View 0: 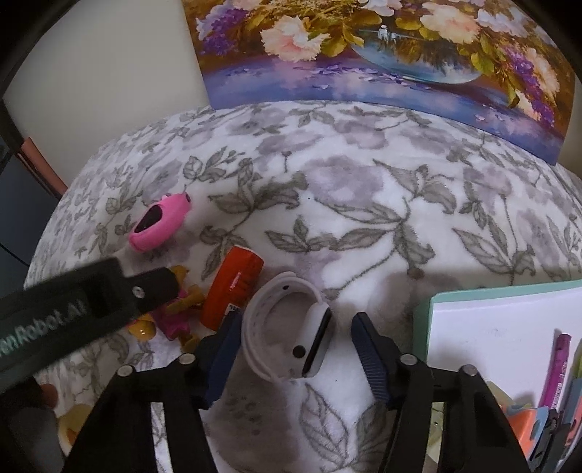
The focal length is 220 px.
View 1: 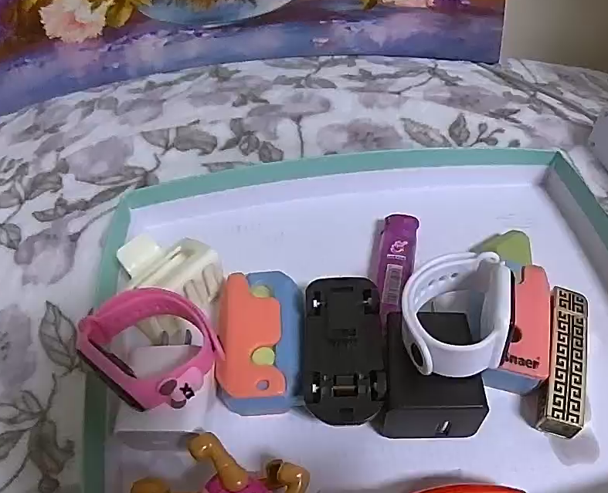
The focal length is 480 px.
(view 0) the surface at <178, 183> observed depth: 8.3 inches
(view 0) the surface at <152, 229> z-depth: 5.9 inches
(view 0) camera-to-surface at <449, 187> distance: 5.9 inches
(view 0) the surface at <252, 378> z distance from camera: 4.6 inches
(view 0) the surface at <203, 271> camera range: 6.1 inches
